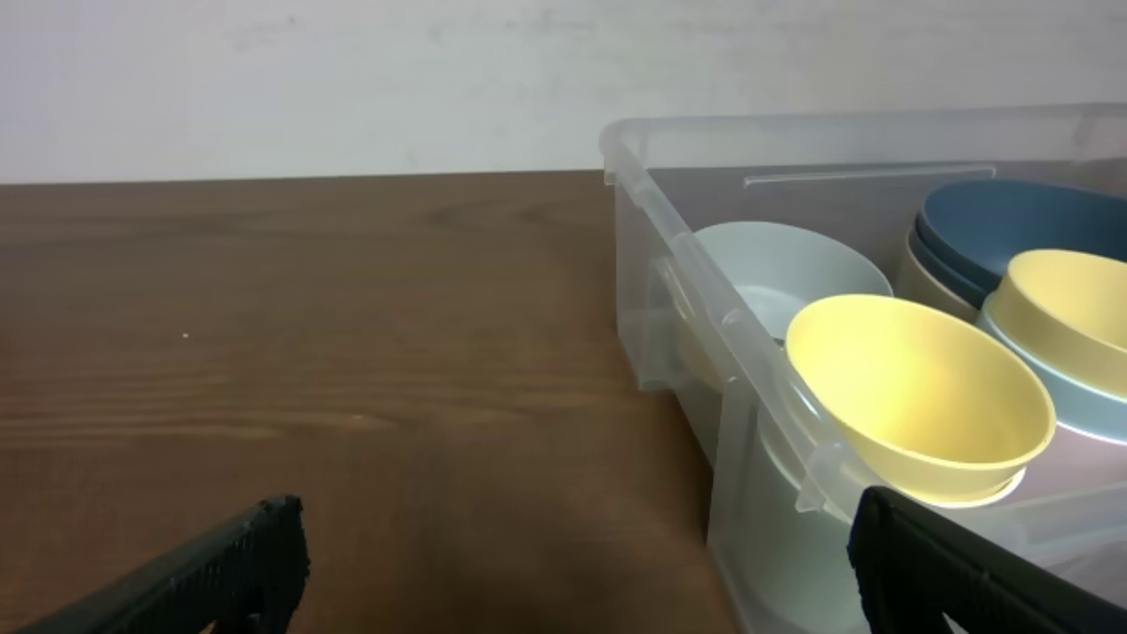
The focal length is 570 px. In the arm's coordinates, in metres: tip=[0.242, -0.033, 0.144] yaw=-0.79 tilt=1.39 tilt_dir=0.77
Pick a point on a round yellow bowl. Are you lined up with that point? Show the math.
Round yellow bowl: at (934, 397)
Going straight down, the gripper lands: below the image
Offset right in the image ≈ 0.132 m
Offset up in the image ≈ 0.088 m
Image right, in the arm's axes = (cos(yaw), sin(yaw)) = (cos(-0.79), sin(-0.79)) = (0.704, -0.710)
Image up, in the arm's axes = (-sin(yaw), cos(yaw)) = (0.710, 0.704)
Move = offset right * image right + offset up * image up = 0.132 * (0.704, -0.710) + 0.088 * (0.710, 0.704) = (0.155, -0.032) m
Target = tip + move = (0.242, -0.033) + (0.155, -0.032) = (0.397, -0.065) m
Length of the move = sqrt(0.155^2 + (-0.032)^2) = 0.158 m
Lined up (within 0.02 m)? 0.158 >= 0.02, so no
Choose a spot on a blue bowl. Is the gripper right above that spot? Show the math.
Blue bowl: at (988, 221)
Going straight down, the gripper lands: below the image
Offset right in the image ≈ 0.286 m
Offset up in the image ≈ 0.290 m
Image right, in the arm's axes = (cos(yaw), sin(yaw)) = (cos(-0.79), sin(-0.79)) = (0.704, -0.710)
Image up, in the arm's axes = (-sin(yaw), cos(yaw)) = (0.710, 0.704)
Move = offset right * image right + offset up * image up = 0.286 * (0.704, -0.710) + 0.290 * (0.710, 0.704) = (0.407, 0.001) m
Target = tip + move = (0.242, -0.033) + (0.407, 0.001) = (0.649, -0.032) m
Length of the move = sqrt(0.407^2 + 0.001^2) = 0.407 m
Lined up (within 0.02 m)? 0.407 >= 0.02, so no
